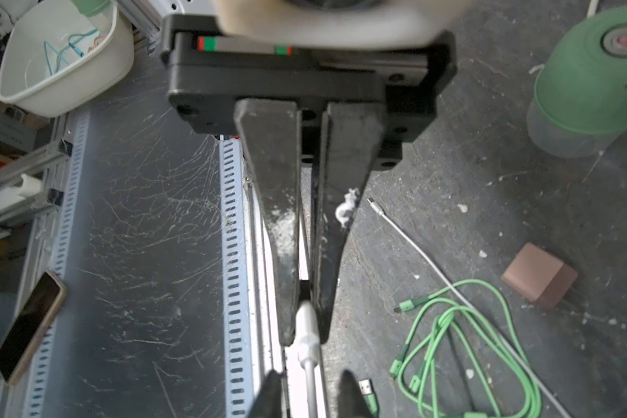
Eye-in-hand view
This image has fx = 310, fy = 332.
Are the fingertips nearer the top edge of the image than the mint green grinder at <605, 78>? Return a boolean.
false

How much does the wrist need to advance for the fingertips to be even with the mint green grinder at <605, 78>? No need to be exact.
0.19 meters

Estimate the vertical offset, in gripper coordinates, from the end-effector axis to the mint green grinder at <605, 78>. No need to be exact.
up: 0.07 meters

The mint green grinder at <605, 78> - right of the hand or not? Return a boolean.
true

